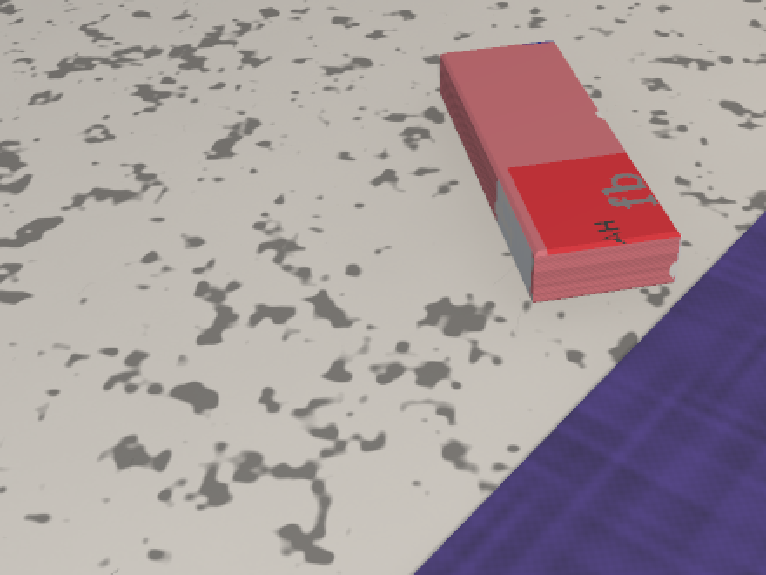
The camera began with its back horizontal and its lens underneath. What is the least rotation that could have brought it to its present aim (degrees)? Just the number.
51
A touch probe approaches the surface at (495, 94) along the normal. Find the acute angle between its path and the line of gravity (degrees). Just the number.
0
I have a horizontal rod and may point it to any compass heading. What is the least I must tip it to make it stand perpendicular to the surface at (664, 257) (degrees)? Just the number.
0
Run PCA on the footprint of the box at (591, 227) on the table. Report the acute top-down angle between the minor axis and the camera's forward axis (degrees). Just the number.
80
